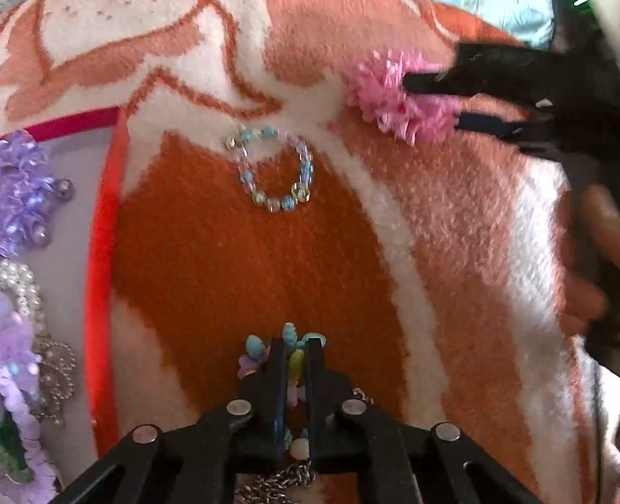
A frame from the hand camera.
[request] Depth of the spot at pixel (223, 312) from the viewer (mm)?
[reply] 132 millimeters.
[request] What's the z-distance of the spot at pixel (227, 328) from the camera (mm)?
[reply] 129 millimeters.
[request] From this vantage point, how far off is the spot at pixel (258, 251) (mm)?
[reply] 155 millimeters.
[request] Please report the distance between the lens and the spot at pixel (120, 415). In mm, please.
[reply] 94 millimeters.
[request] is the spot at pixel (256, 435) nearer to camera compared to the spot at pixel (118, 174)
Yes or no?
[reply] Yes.
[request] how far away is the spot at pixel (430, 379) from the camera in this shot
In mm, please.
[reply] 131 millimeters.
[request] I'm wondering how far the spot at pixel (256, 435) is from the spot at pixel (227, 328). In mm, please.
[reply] 67 millimeters.
